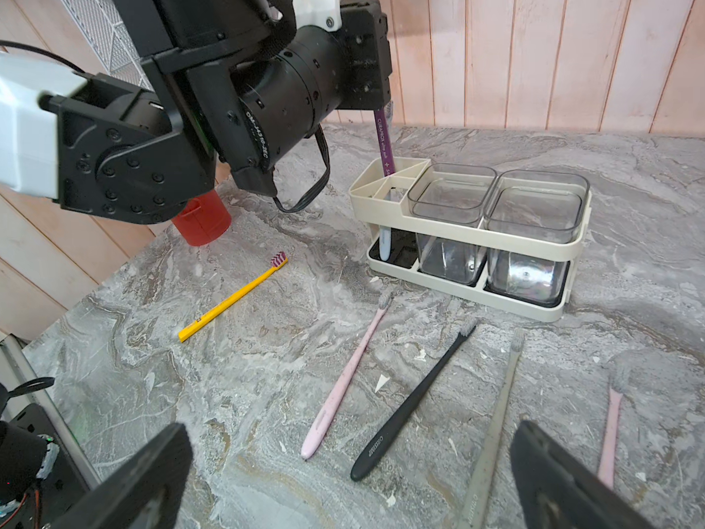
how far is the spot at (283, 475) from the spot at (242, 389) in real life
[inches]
4.3 inches.
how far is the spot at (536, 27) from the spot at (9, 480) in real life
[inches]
33.7 inches.
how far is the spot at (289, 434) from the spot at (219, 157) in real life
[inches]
10.2 inches.
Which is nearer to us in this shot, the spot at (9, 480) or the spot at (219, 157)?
The spot at (219, 157).
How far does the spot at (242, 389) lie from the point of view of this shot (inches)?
15.3 inches.
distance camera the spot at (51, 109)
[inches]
6.5 inches.
